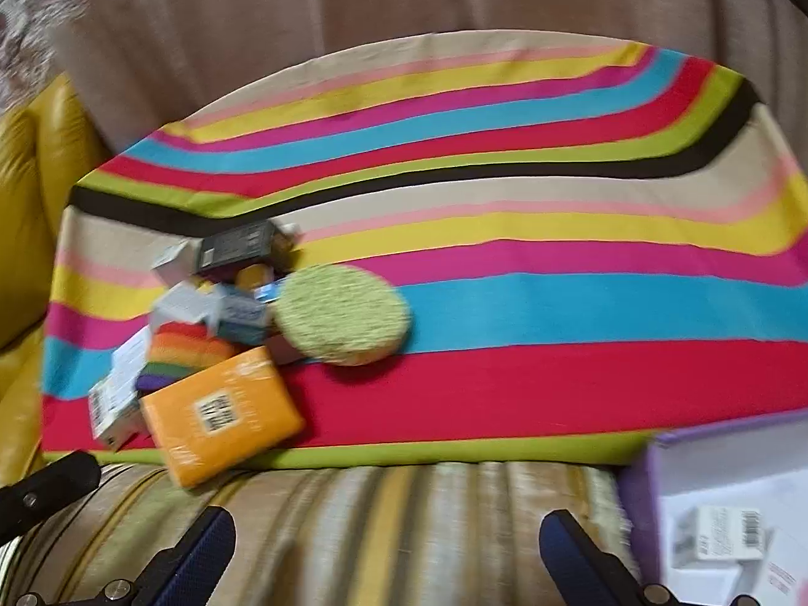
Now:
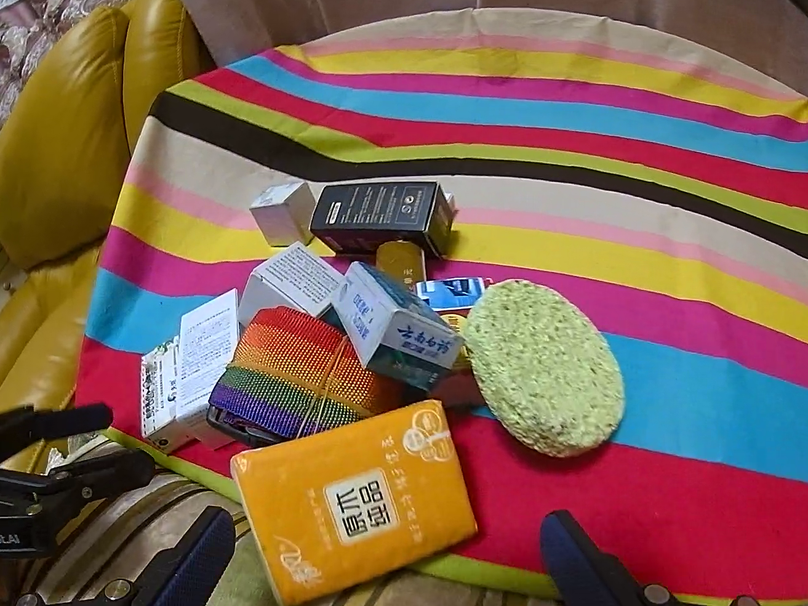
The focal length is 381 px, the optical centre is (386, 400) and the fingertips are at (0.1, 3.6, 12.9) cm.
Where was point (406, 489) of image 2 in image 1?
[243, 398]
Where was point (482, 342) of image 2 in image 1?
[281, 305]
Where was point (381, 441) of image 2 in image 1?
[224, 372]
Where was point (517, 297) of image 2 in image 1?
[312, 275]
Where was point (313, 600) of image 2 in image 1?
[203, 489]
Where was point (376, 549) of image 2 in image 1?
[230, 437]
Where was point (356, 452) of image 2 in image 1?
[209, 381]
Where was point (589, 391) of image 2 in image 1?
[370, 319]
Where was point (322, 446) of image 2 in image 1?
[189, 382]
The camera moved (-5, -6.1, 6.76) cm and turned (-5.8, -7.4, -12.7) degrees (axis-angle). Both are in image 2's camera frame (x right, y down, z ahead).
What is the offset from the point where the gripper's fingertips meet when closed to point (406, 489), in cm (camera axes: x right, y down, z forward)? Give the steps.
Same point in image 1: (243, 398)
Lens distortion: small
Corrected for the turn = (243, 398) rotated by (5.8, 7.4, 12.7) degrees = (303, 335)
Disparity in y = 335 - 489 = -154 px
Pixels from centre = 335 - 400 = -65 px
Depth = (focal length * move down - pixels from centre * move ahead) / disparity = (381 * (-6.1) - (-65) * 6.76) / (-154) = (-2324.1 - (-439.4)) / (-154) = -1884.7 / (-154) = 12.2 cm
Right of the camera = (x - centre x) * depth / focal length = (406 - 386) * 12.2 / 381 = 0.6 cm
Down from the camera = (y - centre y) * depth / focal length = (489 - 400) * 12.2 / 381 = 2.8 cm
Offset = (right, down, depth) - fingertips = (0.6, 2.8, 12.2) - (0.1, 3.6, 12.9) = (0.5, -0.8, -0.7) cm
Between the fingers? yes
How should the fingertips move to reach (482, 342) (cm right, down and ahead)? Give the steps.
Same point in image 1: (281, 305)
Lens distortion: small
Corrected for the turn = (281, 305) rotated by (5.8, 7.4, 12.7) degrees = (357, 250)
Disparity in x = 357 - 482 = -125 px
Pixels from centre = 357 - 386 = -29 px
Depth = (focal length * move right - pixels from centre * move ahead) / disparity = (381 * (-5) - (-29) * 6.76) / (-125) = (-1905 - (-196.04)) / (-125) = -1708.96 / (-125) = 13.7 cm
Right of the camera ≈ 3.6 cm
Down from the camera ≈ -2.1 cm
Offset = (right, down, depth) - fingertips = (3.6, -2.1, 13.7) - (0.1, 3.6, 12.9) = (3.5, -5.7, 0.8) cm
Between the fingers? no
